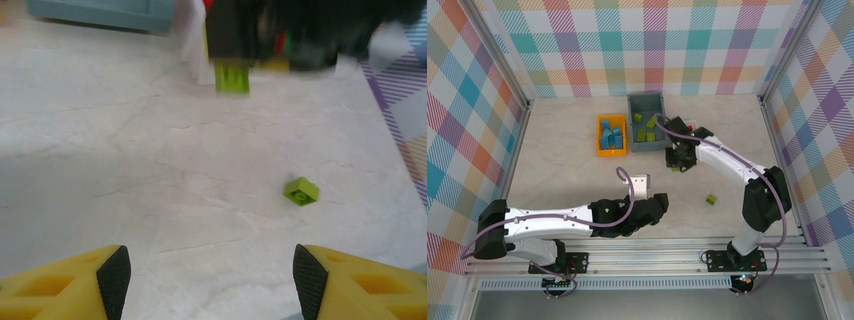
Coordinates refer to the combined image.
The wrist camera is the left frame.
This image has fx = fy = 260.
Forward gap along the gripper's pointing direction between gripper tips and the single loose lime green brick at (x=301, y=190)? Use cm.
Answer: Approximately 20.9cm
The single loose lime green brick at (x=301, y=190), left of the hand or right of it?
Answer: Right
